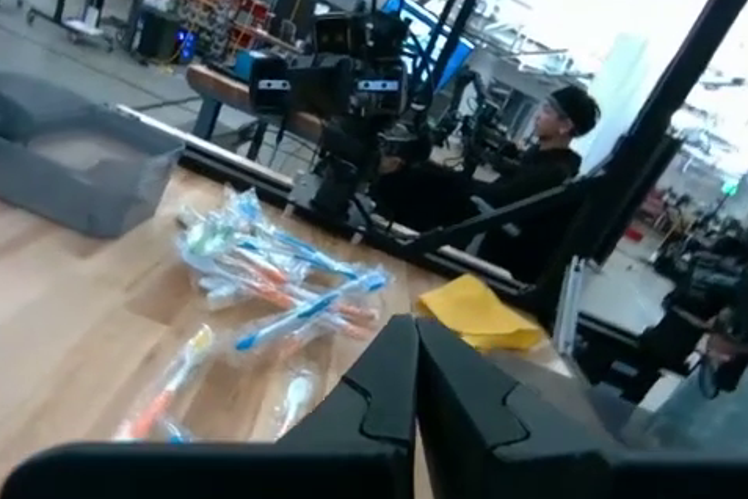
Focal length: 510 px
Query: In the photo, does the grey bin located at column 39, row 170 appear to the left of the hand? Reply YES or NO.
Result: YES
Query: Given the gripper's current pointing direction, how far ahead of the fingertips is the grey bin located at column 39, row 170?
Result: About 33.9 cm
